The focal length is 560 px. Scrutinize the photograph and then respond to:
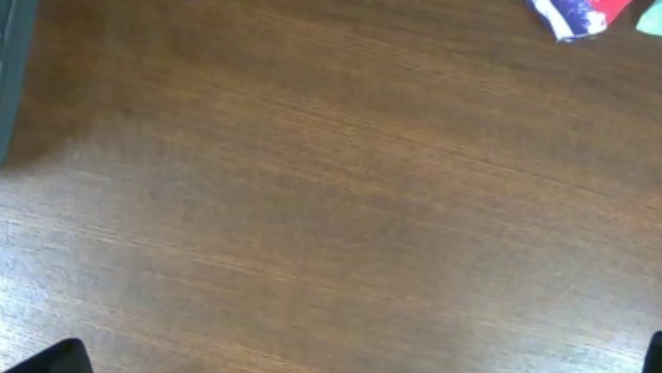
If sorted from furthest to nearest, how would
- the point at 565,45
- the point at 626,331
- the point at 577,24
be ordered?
the point at 626,331 > the point at 565,45 > the point at 577,24

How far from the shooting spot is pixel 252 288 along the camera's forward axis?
1.218ft

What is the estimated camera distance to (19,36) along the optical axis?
339mm

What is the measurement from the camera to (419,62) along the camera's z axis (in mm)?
346

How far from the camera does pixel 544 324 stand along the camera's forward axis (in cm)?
36.6

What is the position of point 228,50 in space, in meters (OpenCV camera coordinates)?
(-0.064, -0.085, 0.351)

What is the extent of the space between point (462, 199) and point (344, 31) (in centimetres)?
13.1

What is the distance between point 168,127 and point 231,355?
0.509 feet

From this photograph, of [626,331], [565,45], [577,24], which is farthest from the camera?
[626,331]

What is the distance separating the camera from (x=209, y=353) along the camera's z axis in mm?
379

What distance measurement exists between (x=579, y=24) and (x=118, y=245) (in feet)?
1.020

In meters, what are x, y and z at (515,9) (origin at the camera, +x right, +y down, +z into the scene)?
(0.117, -0.112, 0.339)

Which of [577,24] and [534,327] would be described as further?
[534,327]

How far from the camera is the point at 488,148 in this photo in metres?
0.352

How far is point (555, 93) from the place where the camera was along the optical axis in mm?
345

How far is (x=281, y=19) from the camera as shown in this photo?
13.65 inches

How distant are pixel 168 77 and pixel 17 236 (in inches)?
5.63

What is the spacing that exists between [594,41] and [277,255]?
24.6 centimetres

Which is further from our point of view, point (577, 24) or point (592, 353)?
point (592, 353)

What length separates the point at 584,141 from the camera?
348mm

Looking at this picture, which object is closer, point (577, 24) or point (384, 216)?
point (577, 24)

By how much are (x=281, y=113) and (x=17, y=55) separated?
0.159 m

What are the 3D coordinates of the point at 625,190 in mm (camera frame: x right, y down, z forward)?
(194, 3, 352)
